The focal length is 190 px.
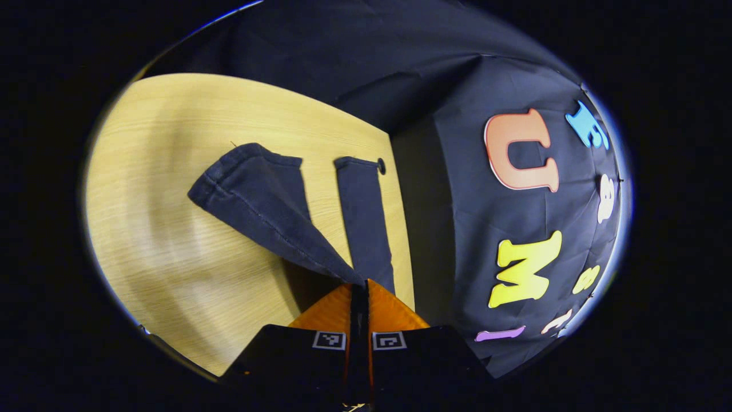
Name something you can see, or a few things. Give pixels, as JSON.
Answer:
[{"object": "light wooden table", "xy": [171, 269]}]

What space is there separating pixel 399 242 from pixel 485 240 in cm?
29.5

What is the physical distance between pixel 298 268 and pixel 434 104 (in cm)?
62.9

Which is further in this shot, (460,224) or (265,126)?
(460,224)

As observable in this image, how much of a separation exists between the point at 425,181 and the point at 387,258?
1.004ft

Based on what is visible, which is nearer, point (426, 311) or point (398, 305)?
point (398, 305)

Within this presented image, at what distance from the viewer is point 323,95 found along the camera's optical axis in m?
0.534

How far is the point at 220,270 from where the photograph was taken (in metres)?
0.123

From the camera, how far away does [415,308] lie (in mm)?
712

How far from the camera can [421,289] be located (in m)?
0.671

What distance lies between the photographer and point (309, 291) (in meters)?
0.216

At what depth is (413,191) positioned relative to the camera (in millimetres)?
604

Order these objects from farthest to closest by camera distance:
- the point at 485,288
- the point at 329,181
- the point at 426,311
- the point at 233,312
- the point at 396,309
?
the point at 426,311 → the point at 485,288 → the point at 329,181 → the point at 233,312 → the point at 396,309

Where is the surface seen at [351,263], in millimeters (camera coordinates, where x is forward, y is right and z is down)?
(326, -23, 115)

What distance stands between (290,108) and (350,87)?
0.427 m

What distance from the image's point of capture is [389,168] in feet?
1.882

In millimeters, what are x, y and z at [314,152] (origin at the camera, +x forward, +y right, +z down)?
(267, -78, -101)

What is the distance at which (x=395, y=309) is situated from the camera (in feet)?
0.306
